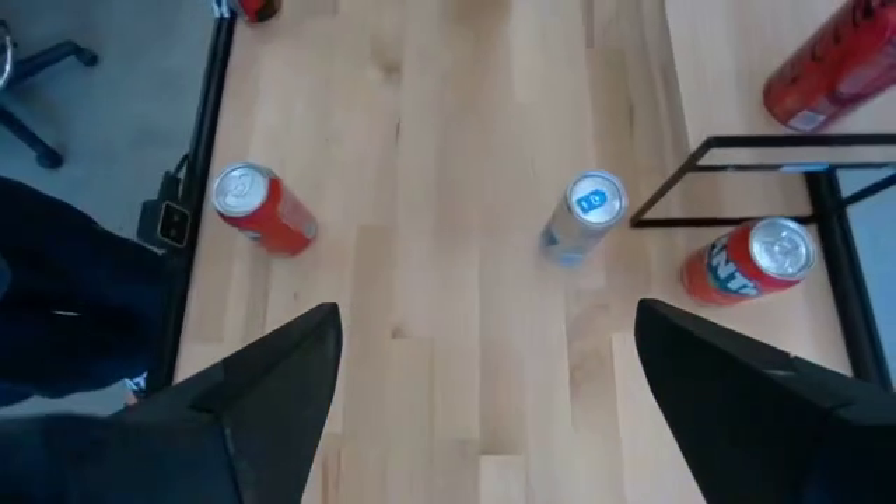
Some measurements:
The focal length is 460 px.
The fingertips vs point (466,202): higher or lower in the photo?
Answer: lower
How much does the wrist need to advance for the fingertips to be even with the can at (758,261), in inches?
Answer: around 10.1in
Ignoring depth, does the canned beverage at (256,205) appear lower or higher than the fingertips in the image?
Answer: higher
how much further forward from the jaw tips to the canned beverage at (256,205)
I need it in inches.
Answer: around 11.8in
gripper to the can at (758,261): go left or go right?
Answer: right
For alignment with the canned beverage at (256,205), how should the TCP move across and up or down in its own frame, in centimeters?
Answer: left 18.2cm; down 4.8cm
